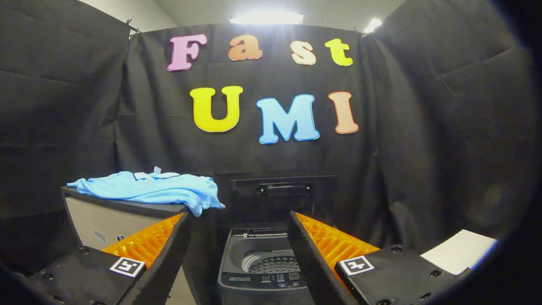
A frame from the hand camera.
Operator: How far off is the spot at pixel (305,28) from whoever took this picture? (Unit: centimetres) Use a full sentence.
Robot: The camera is separated from the spot at pixel (305,28) by 123.3 cm.
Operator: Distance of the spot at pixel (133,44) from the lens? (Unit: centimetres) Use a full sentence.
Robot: From where the picture was taken, the spot at pixel (133,44) is about 96.5 cm away.
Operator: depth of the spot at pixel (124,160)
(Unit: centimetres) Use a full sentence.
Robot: The z-distance from the camera to the spot at pixel (124,160) is 93.3 cm.
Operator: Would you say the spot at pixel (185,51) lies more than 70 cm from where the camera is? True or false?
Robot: true
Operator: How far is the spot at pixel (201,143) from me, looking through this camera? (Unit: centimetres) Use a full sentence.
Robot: In camera coordinates, the spot at pixel (201,143) has a depth of 113.1 cm.
